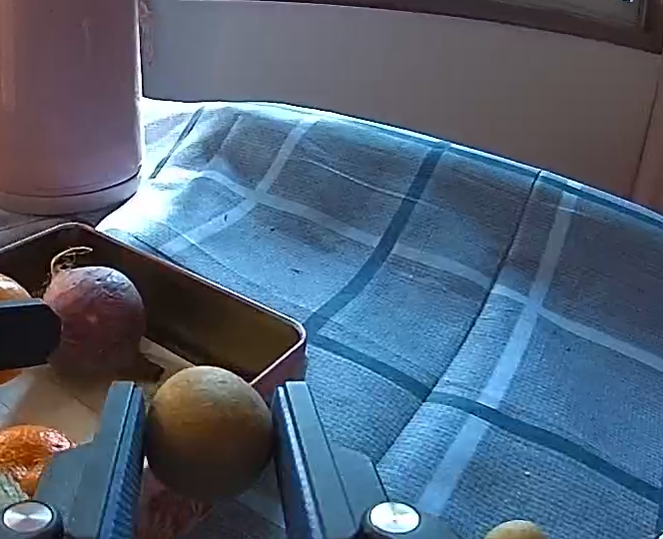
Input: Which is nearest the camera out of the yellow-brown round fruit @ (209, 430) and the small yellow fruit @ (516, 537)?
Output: The yellow-brown round fruit
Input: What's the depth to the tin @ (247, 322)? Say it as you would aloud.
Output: Two hundred sixty millimetres
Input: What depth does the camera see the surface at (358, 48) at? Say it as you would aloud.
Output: One thousand three hundred fifty-one millimetres
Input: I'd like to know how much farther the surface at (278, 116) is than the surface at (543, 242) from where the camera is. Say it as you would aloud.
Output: Ninety-one millimetres
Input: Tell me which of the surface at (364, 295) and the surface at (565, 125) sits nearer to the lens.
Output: The surface at (364, 295)
